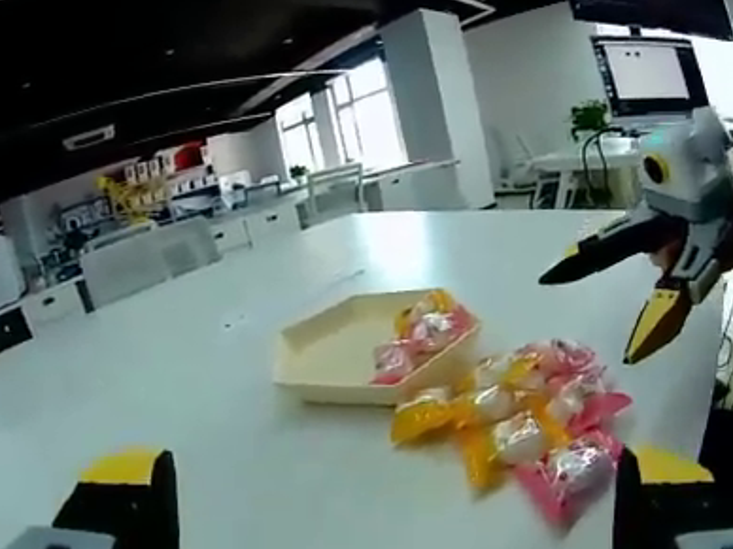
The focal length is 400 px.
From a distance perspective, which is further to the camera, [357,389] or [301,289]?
[301,289]

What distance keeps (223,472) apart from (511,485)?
0.696 feet

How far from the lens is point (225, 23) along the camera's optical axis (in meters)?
3.242

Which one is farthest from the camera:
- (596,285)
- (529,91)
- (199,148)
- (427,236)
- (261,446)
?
(199,148)

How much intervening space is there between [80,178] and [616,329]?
7.297m

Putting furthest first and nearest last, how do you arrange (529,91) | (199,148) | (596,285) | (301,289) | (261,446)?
(199,148)
(529,91)
(301,289)
(596,285)
(261,446)

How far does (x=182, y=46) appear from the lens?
11.157 ft

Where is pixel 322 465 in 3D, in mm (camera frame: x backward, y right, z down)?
(-267, -34, 139)

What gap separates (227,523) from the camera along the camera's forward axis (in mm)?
220

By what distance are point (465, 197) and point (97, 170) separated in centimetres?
590.4

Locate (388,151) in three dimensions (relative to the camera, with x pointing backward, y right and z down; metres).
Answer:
(-5.183, 0.280, -1.648)

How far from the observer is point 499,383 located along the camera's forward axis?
0.275 metres

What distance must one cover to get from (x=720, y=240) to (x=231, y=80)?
5.697m

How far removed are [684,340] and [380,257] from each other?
57.5cm

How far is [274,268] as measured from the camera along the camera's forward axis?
890 mm

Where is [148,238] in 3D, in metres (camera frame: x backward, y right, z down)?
(-1.076, -0.663, -0.102)

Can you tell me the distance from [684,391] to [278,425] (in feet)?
1.092

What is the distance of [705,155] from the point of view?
0.661ft

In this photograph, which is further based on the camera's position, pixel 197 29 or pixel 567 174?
pixel 197 29

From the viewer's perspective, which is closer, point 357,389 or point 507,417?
point 507,417

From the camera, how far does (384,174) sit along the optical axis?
10.851 ft

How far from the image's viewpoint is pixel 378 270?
694 millimetres

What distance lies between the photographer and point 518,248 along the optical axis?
640 mm
